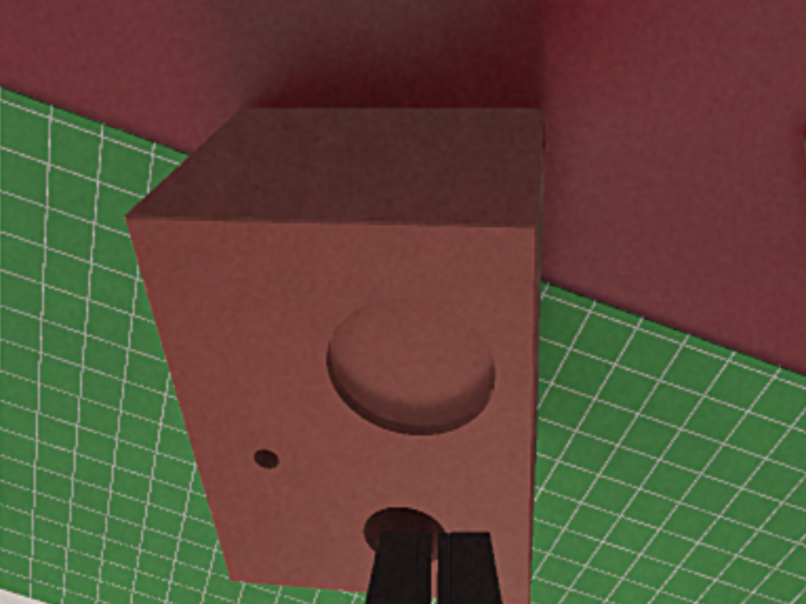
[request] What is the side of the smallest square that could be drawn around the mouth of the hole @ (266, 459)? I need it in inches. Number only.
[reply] 0.2
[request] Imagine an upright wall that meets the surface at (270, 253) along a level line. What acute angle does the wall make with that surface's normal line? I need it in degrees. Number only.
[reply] 0
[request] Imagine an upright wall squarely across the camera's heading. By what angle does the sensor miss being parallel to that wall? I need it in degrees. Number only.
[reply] 55
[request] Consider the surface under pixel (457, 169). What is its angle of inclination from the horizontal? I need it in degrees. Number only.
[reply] 90
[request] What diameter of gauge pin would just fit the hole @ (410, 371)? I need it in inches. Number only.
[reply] 1.3
